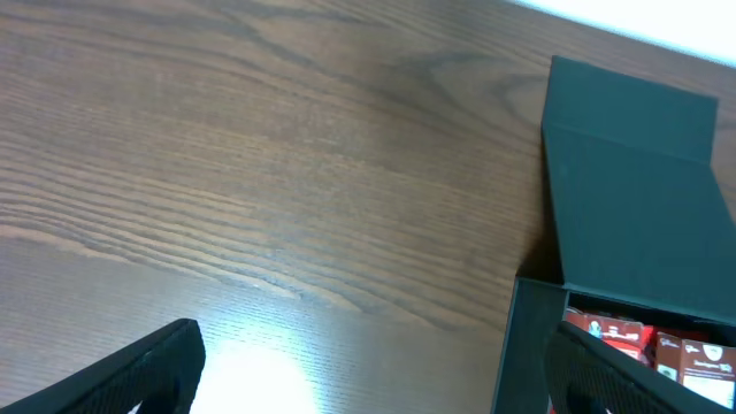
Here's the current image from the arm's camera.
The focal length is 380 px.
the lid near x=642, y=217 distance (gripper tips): 37 cm
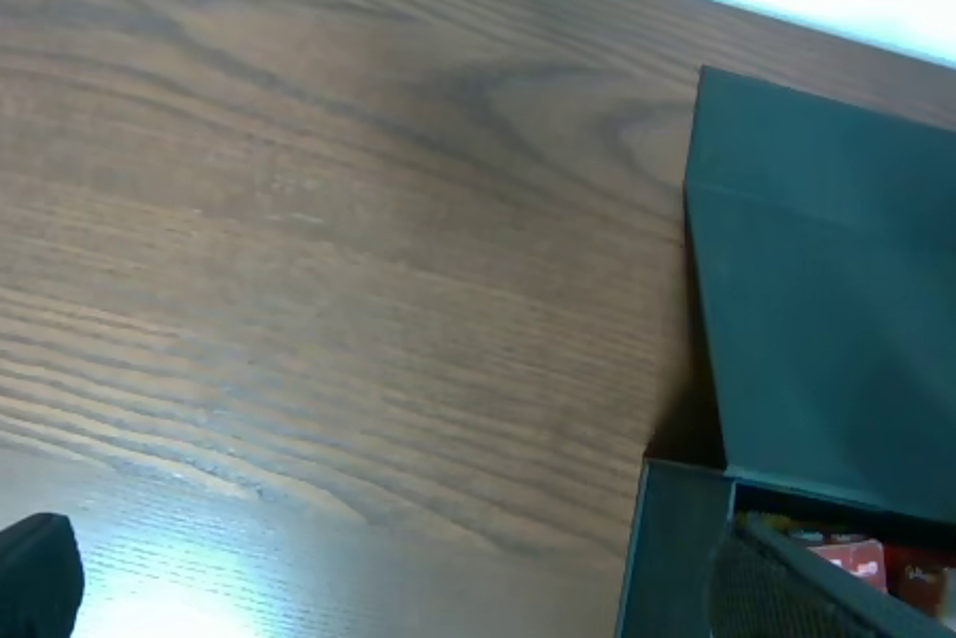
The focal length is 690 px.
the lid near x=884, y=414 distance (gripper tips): 36 cm
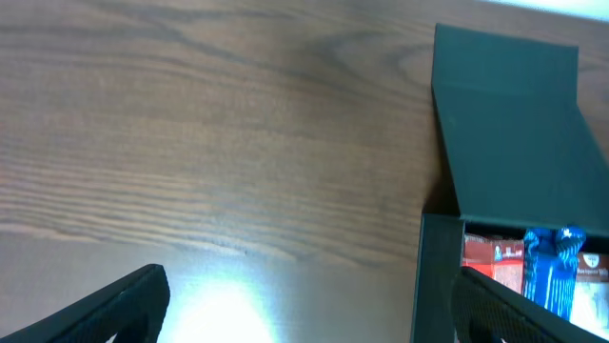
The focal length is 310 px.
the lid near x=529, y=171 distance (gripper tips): 34 cm
